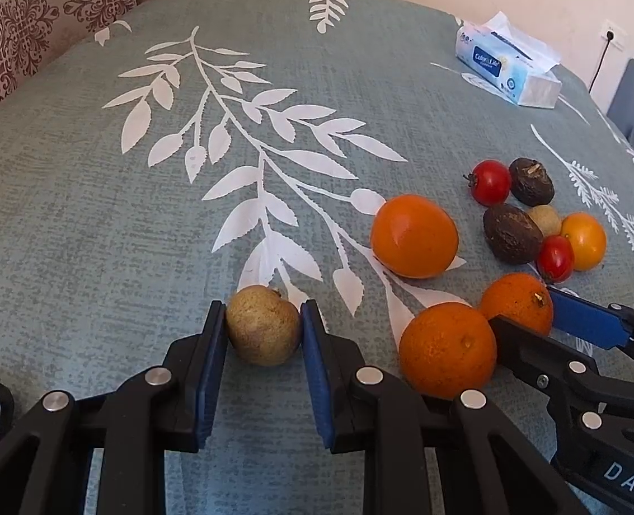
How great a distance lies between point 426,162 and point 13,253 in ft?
0.812

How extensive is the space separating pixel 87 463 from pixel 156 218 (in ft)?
0.395

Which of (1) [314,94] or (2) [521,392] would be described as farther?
(1) [314,94]

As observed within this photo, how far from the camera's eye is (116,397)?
65 millimetres

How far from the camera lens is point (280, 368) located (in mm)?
124

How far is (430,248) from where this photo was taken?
5.65 inches

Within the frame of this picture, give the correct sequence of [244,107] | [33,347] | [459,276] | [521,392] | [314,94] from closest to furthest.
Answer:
1. [33,347]
2. [521,392]
3. [459,276]
4. [244,107]
5. [314,94]

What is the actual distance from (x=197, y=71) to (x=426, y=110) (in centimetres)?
19.0

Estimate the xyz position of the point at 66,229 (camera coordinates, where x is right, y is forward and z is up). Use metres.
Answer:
(-0.119, 0.133, 0.011)

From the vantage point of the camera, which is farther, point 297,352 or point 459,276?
point 459,276

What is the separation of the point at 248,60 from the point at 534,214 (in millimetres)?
255

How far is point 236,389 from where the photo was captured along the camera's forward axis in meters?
0.116

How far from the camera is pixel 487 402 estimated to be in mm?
72

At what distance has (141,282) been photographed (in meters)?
0.132

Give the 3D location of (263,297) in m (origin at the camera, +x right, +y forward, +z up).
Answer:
(-0.017, 0.112, -0.013)

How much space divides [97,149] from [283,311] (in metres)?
0.152

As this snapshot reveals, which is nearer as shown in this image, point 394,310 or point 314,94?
point 394,310

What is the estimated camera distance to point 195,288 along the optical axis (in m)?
0.137

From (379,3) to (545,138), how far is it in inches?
12.04

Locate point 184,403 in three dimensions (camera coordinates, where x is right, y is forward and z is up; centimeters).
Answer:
(-3.0, 7.3, -3.6)

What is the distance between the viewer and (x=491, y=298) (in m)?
0.142

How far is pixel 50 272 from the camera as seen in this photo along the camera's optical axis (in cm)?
11.9

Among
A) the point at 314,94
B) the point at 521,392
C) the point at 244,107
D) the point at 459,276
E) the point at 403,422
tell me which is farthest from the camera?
the point at 314,94
